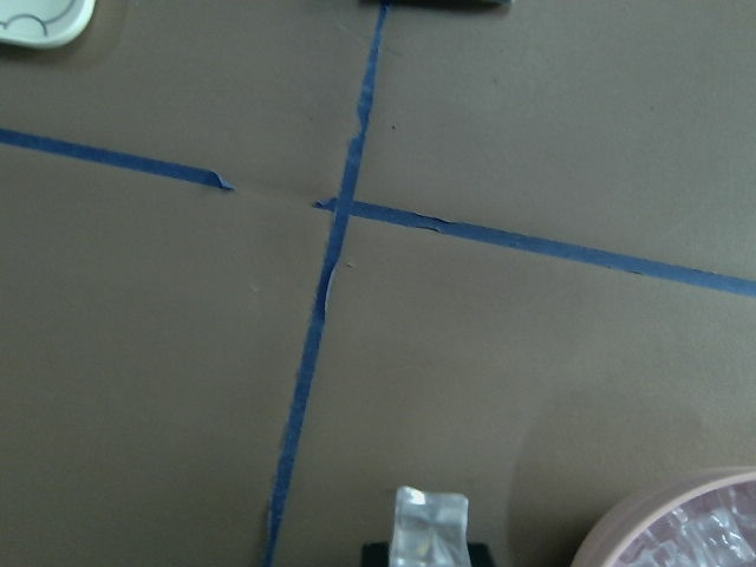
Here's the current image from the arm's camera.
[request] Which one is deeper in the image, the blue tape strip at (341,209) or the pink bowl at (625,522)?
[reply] The blue tape strip
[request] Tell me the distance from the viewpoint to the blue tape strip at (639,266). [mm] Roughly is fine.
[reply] About 350 millimetres
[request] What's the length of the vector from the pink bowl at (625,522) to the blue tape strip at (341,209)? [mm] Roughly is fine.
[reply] About 237 millimetres
